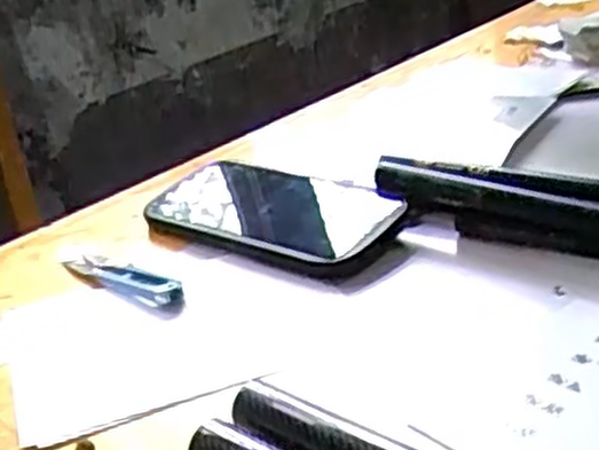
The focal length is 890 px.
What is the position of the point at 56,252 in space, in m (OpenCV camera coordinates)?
(-0.150, 0.017, 0.555)

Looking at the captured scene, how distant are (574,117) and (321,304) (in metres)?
0.294

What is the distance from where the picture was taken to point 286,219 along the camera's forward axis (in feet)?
1.726

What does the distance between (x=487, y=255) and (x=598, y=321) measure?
0.088 metres

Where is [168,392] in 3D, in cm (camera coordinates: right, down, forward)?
(-6.0, 7.7, 40.7)

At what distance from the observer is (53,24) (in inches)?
63.05

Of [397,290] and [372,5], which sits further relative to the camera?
[372,5]

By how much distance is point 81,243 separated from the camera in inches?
21.94

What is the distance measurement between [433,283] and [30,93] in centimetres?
131.8

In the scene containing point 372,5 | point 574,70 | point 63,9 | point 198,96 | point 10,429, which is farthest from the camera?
point 372,5

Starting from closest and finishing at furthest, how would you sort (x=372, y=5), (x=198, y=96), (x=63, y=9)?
(x=63, y=9)
(x=198, y=96)
(x=372, y=5)

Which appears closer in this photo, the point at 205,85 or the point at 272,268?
the point at 272,268

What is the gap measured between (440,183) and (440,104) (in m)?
0.260

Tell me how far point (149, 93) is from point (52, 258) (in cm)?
126.4

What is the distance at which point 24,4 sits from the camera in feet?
5.098

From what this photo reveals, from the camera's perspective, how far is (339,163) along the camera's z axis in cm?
74.4

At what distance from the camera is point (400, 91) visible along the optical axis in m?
0.744

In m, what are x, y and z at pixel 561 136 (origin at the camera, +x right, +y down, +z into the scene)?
(0.187, -0.063, 0.626)

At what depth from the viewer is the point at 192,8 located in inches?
70.07

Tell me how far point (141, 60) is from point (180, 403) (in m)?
1.432

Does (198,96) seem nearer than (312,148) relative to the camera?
No

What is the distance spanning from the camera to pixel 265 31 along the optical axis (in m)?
1.905

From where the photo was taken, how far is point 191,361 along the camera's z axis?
426 millimetres
